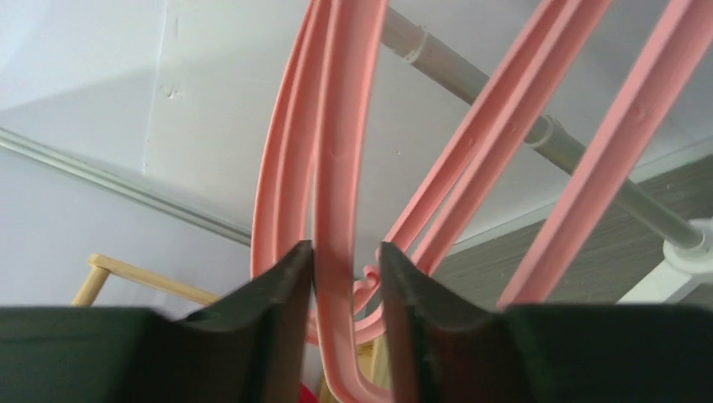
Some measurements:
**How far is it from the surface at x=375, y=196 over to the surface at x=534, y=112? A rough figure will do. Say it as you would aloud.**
forty-seven centimetres

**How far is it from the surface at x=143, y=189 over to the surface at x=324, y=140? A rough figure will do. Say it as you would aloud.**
eighty-one centimetres

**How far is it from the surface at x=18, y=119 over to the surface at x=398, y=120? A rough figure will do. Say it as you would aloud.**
seventy-one centimetres

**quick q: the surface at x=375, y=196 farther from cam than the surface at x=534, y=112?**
yes

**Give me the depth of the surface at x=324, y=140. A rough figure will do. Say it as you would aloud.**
twelve centimetres

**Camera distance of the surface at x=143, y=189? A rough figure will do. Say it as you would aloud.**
seventy-nine centimetres

